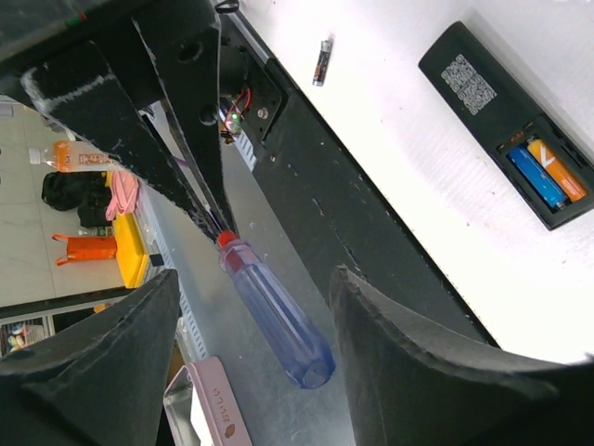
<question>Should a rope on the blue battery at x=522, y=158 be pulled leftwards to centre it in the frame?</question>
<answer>yes</answer>
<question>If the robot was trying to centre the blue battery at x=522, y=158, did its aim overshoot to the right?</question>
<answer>no</answer>
